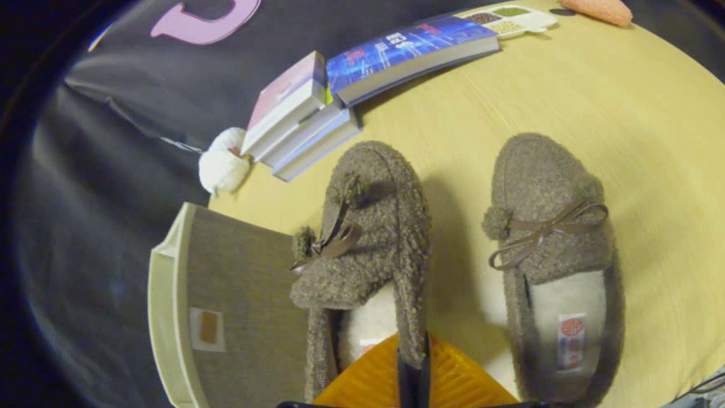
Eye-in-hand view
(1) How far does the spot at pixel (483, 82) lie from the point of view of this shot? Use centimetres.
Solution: Roughly 30.1 centimetres.
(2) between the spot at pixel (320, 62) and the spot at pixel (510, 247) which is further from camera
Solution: The spot at pixel (320, 62).
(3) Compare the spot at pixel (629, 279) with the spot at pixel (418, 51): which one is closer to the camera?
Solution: The spot at pixel (629, 279).
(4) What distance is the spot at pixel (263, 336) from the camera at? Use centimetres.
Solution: Roughly 22.3 centimetres.
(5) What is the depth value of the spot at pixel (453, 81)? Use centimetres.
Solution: Roughly 33.2 centimetres.
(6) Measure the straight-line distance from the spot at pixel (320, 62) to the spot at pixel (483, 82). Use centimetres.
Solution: Roughly 31.8 centimetres.
